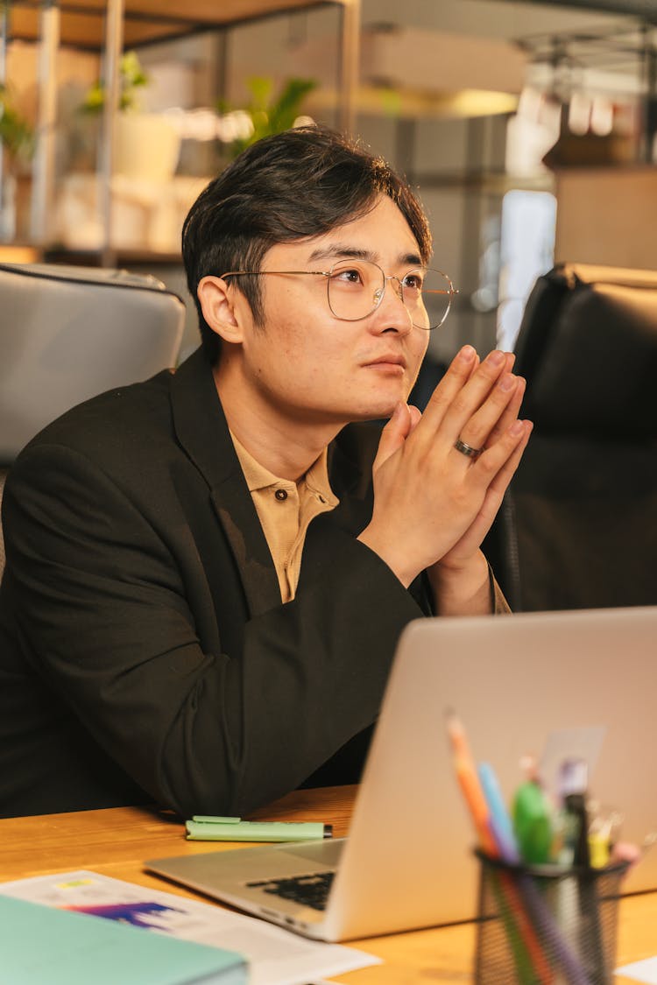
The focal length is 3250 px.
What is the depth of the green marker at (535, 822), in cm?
189.8
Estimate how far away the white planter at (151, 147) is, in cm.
614.1
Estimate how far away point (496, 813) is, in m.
1.893
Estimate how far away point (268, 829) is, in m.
2.359
